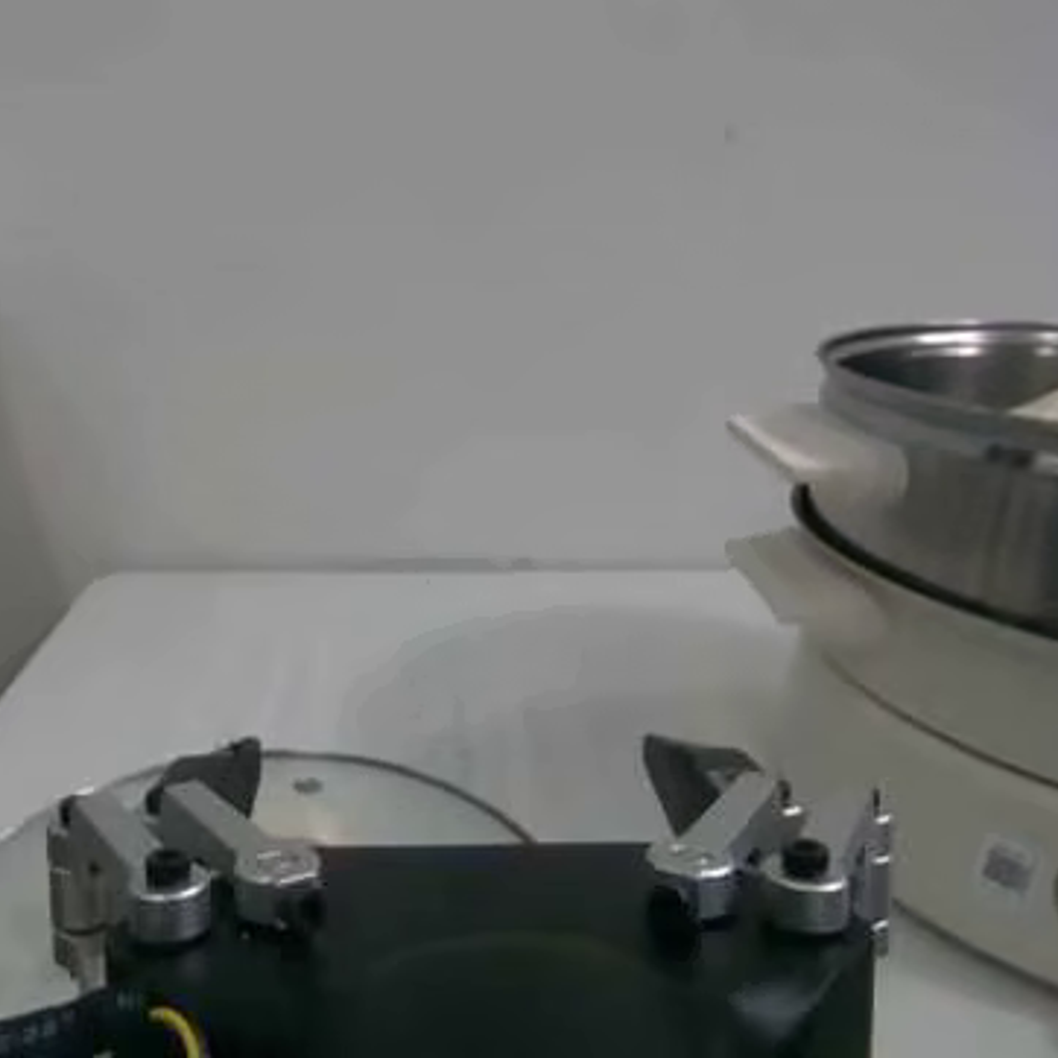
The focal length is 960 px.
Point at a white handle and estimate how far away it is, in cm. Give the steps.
Location: (816, 600)
Opposite edges: (779, 619), (833, 561)
Size in pixels = √((833 − 779)² + (619 − 561)²) = 79 px
True size ≈ 3.4 cm
Distance from the camera = focal length × true size ÷ size in pixels = 960 × 3.4 ÷ 79 = 41.3 cm
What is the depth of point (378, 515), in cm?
76.2
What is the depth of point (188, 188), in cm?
67.7
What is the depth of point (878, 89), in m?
0.647
